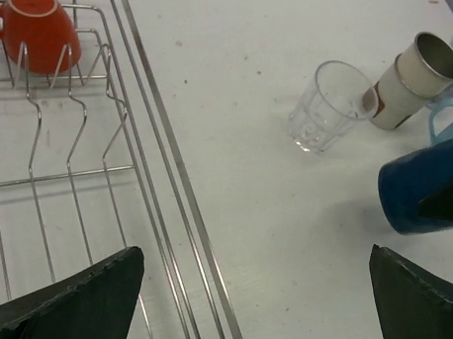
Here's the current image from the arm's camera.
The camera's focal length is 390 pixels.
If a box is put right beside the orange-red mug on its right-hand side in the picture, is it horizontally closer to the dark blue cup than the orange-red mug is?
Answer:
Yes.
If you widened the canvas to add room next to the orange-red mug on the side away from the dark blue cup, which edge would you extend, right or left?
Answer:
Left.
